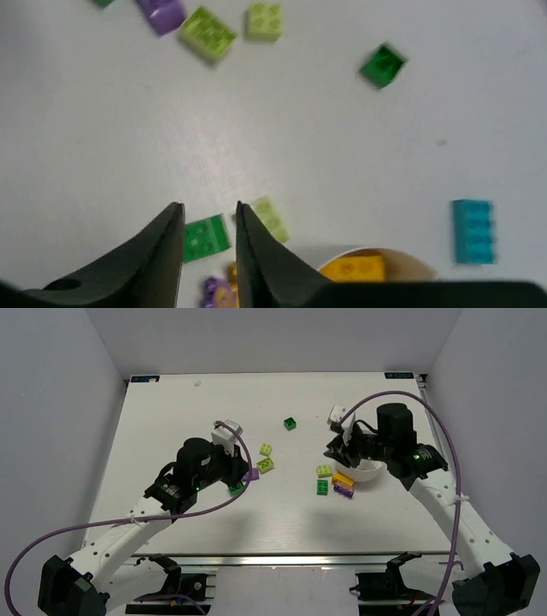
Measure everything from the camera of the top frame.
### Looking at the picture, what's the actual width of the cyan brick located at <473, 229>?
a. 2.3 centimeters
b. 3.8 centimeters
b

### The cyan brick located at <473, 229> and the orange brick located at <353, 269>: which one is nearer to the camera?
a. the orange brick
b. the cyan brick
a

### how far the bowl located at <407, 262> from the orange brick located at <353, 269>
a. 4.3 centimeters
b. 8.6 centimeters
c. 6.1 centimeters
a

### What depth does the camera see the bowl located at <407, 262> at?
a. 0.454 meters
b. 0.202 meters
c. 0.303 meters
c

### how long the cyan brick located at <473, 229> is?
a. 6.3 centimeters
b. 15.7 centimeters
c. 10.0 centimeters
a

